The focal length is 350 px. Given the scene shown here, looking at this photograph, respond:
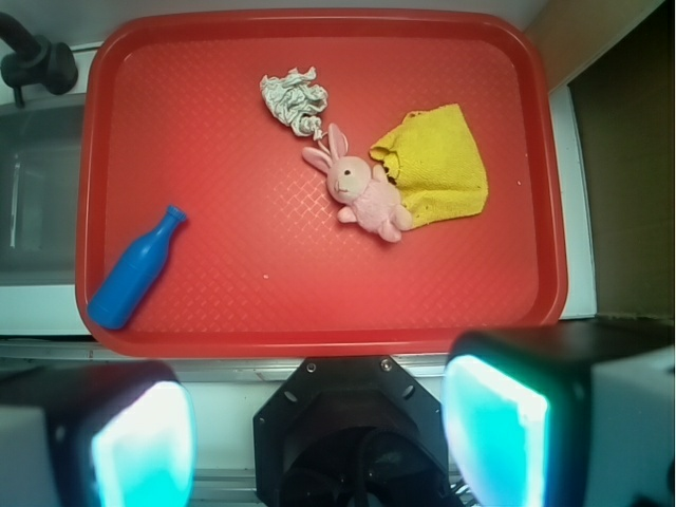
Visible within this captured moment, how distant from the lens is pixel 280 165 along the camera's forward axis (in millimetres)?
299

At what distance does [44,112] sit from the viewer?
0.307 m

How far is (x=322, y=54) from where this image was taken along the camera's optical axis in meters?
0.308

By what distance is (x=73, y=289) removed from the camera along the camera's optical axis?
0.293m

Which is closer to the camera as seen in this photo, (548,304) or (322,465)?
(322,465)

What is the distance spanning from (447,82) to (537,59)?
0.087 metres

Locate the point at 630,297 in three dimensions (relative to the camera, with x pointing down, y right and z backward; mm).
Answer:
(32, 255, -266)

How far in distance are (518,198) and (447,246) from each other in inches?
3.09

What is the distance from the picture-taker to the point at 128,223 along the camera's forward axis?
29.5 centimetres

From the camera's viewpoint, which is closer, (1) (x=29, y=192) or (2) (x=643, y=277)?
(2) (x=643, y=277)

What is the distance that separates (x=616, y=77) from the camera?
260 mm

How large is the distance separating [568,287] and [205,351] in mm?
304

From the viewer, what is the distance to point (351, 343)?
0.272 meters

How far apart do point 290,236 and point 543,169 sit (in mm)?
226

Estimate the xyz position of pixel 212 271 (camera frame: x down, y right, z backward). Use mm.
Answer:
(11, -91, -291)

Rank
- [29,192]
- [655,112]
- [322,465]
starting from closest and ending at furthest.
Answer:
[322,465]
[655,112]
[29,192]

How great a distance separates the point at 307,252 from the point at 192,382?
14.4cm

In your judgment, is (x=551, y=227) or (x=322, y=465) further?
(x=551, y=227)

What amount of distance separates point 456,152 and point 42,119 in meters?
0.379

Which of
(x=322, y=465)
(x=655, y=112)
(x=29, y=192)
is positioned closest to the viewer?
(x=322, y=465)

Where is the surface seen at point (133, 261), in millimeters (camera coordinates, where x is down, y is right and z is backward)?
(2, -145, -264)

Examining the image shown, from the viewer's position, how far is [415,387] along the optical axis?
0.858 feet

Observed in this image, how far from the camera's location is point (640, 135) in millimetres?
246
